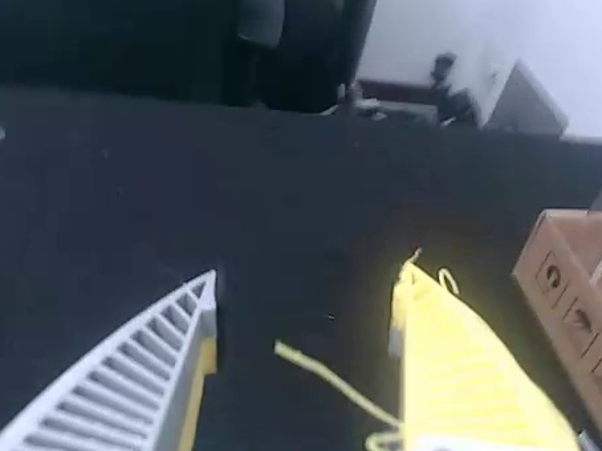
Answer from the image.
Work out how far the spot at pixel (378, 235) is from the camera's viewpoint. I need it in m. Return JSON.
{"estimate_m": 0.384}

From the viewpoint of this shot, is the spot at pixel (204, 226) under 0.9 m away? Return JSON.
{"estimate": true}

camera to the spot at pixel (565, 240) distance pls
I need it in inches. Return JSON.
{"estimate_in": 13.6}

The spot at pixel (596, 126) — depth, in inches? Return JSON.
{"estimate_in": 45.4}

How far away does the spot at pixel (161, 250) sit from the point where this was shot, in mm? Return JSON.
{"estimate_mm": 350}

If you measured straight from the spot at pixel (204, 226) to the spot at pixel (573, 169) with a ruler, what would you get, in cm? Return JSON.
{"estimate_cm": 28.5}

